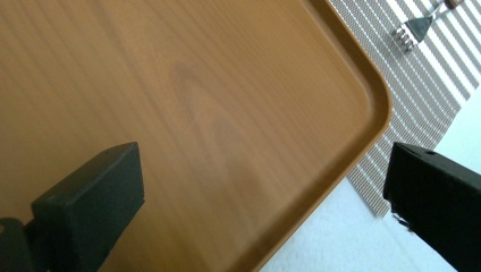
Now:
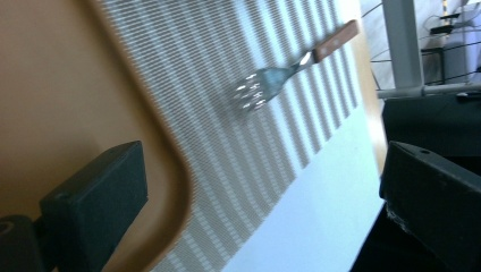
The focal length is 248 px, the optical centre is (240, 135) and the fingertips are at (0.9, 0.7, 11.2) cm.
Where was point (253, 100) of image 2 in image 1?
[405, 44]
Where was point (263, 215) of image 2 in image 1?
[440, 133]
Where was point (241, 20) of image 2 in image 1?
out of view
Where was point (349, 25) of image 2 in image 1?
out of view
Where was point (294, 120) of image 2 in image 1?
[444, 59]
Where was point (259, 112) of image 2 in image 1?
[412, 53]
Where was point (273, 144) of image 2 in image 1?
[431, 77]
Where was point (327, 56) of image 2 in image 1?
[459, 3]
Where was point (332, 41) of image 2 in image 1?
out of view
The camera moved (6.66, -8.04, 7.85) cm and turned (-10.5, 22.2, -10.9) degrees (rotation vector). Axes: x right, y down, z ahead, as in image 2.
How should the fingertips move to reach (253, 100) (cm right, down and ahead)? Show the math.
Same point in image 1: (405, 44)
Lens distortion: small
With the camera's turn undone = (405, 44) rotated by (10.5, -22.2, 10.9) degrees = (313, 31)
Parallax in y = 31 - 100 = -69 px
Pixels from centre = 31 - 135 = -104 px
Depth = (focal length · move down - pixels from centre · move ahead) / parallax = (248 · (-8.04) - (-104) · 7.85) / (-69) = (-1993.92 - (-816.4)) / (-69) = -1177.52 / (-69) = 17.1 cm
Right of the camera = (x - centre x) · depth / focal length = (253 - 240) · 17.1 / 248 = 0.9 cm
Down from the camera = (y - centre y) · depth / focal length = (100 - 135) · 17.1 / 248 = -2.4 cm
Offset = (right, down, depth) - fingertips = (0.9, -2.4, 17.1) - (0.9, 0.7, 11.2) = (0.0, -3.1, 5.9) cm
Between the fingers? no
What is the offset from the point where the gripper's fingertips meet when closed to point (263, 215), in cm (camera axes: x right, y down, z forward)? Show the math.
Same point in image 1: (440, 133)
Lens distortion: small
With the camera's turn undone = (440, 133) rotated by (10.5, -22.2, 10.9) degrees = (317, 115)
Parallax in y = 115 - 215 = -100 px
Pixels from centre = 115 - 135 = -20 px
Depth = (focal length · move down - pixels from centre · move ahead) / parallax = (248 · (-8.04) - (-20) · 7.85) / (-100) = (-1993.92 - (-157)) / (-100) = -1836.92 / (-100) = 18.4 cm
Right of the camera = (x - centre x) · depth / focal length = (263 - 240) · 18.4 / 248 = 1.7 cm
Down from the camera = (y - centre y) · depth / focal length = (215 - 135) · 18.4 / 248 = 5.9 cm
Offset = (right, down, depth) - fingertips = (1.7, 5.9, 18.4) - (0.9, 0.7, 11.2) = (0.8, 5.2, 7.2) cm
Between the fingers? no
